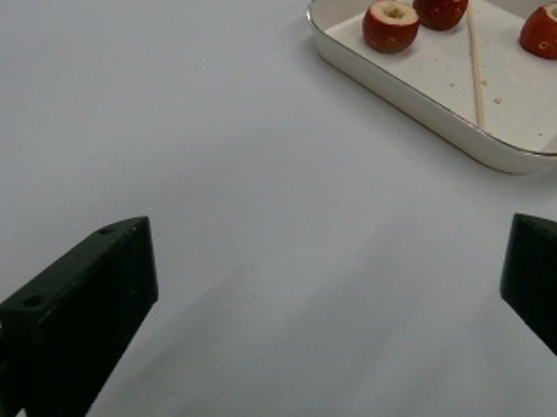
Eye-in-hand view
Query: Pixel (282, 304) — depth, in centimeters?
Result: About 12.4 cm.
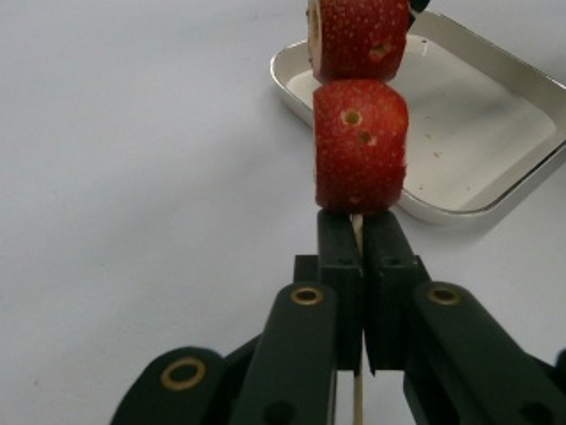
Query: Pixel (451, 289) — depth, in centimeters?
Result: About 6.9 cm.
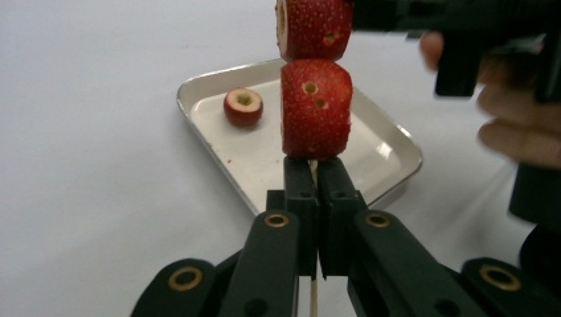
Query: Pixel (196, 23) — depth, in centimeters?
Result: About 30.1 cm.
